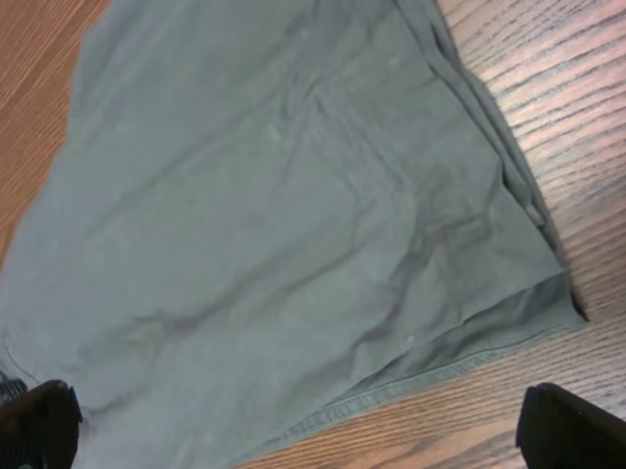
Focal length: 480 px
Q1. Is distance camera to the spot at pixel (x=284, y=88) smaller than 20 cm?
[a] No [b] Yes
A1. a

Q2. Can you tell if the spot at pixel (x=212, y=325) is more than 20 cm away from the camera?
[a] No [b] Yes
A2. b

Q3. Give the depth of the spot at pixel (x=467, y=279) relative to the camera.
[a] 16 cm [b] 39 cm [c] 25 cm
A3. c

